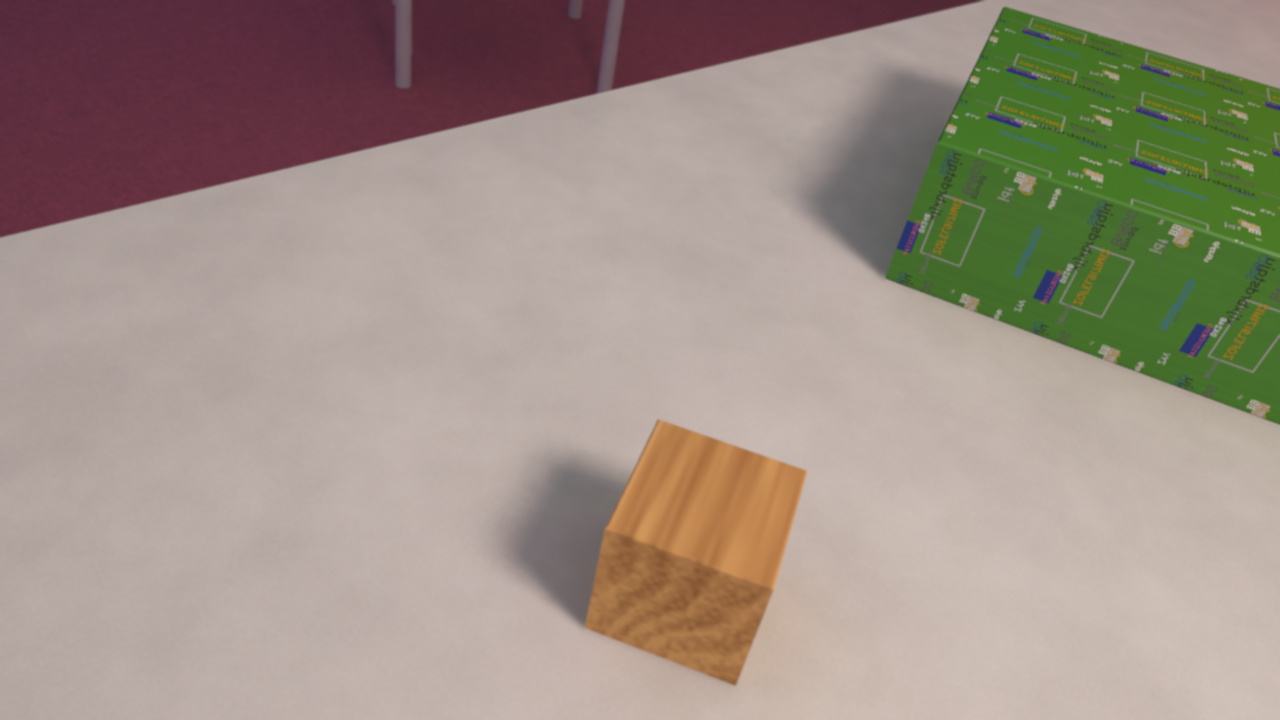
Measured point to point, the cube at (694, 550) and the surface at (1015, 297) are 8.1in apart.
The Euclidean distance from the surface at (1037, 285) to the surface at (983, 265) measures 0.8in.
The camera is separated from the cube at (694, 550) by 8.6in.
Between the surface at (73, 712) and the surface at (1015, 297), the one more in the foreground is the surface at (73, 712).
The distance from the surface at (73, 712) to the surface at (1251, 304) is 14.1in.
From the viewpoint of this photo, the surface at (1150, 122) is 15.3in away.
